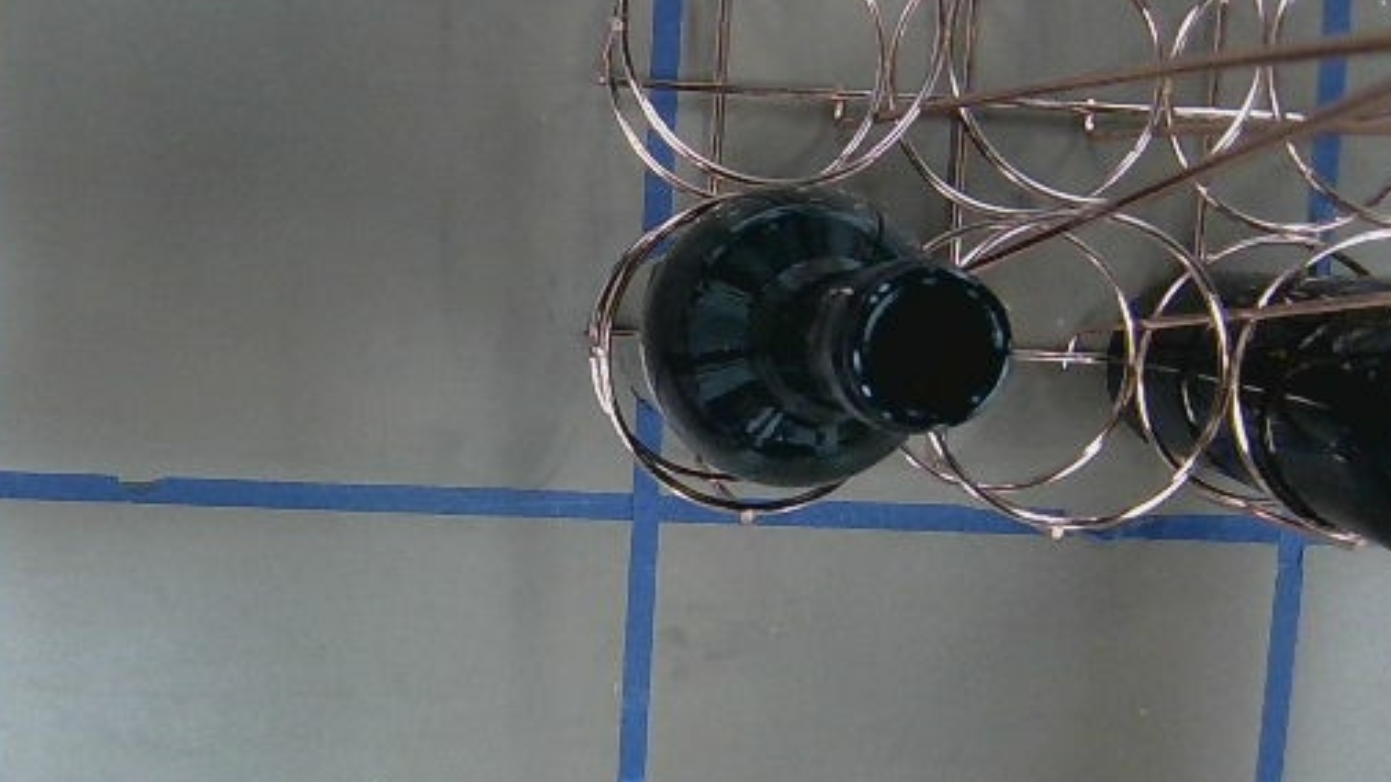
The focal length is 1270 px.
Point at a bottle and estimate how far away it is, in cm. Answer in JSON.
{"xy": [811, 342], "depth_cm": 23.2}
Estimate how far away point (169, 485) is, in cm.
45.9
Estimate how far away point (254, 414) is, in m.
0.457
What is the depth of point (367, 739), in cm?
46.8
